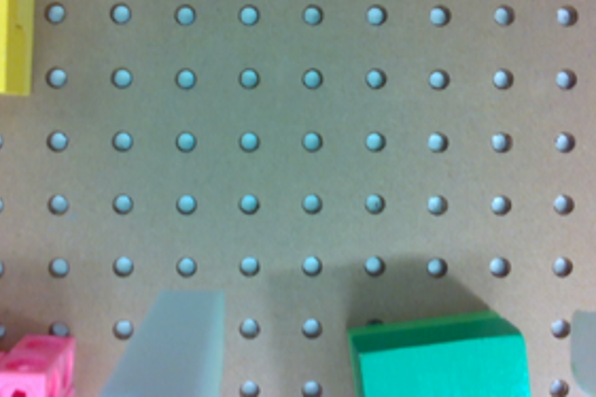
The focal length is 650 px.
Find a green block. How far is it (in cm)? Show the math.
Pixel: (442, 359)
Opposite edges: (353, 354), (527, 354)
Size in pixels = 527 - 353 = 174 px
Actual size ~ 6.2 cm
Depth = focal length * actual size / size in pixels = 650 * 6.2 / 174 = 23.2 cm
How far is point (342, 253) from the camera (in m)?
0.263
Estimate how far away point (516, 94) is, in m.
0.262
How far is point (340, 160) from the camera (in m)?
0.262
